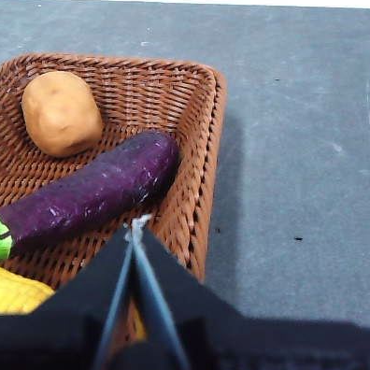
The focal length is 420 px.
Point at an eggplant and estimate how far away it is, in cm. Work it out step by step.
Pixel: (89, 192)
Endpoints: (51, 182), (77, 234)
Apparent span = √((77 − 51)² + (234 − 182)²) = 58 px
Real span ≈ 3.4 cm
Distance = focal length × real span ÷ apparent span = 420 × 3.4 ÷ 58 = 24.6 cm
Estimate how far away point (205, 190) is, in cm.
22.8
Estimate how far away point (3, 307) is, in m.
0.183
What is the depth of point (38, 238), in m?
0.223
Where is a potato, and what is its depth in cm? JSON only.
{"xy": [63, 112], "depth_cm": 29.9}
